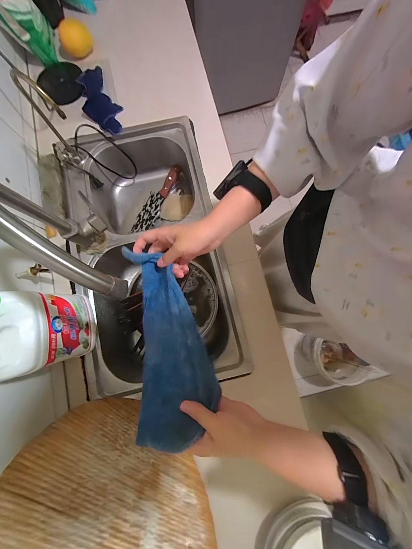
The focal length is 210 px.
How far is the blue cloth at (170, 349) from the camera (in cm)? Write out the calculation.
Edge pixels: (161, 253), (178, 452)
True span ≈ 31.6 cm
Apparent span = √((178 - 161)² + (452 - 253)²) = 200 px
Distance = focal length × true span / apparent span = 210 × 31.6 / 200 = 33.2 cm
